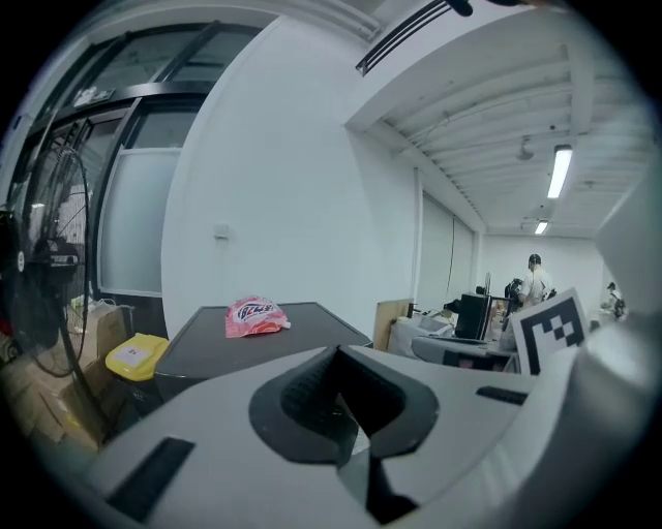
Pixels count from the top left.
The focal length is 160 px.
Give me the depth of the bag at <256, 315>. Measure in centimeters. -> 50.2
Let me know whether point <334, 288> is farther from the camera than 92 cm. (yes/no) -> Yes.
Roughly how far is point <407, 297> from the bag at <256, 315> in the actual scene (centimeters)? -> 169.9
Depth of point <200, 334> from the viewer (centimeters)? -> 38.1
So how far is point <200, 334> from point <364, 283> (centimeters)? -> 123.0
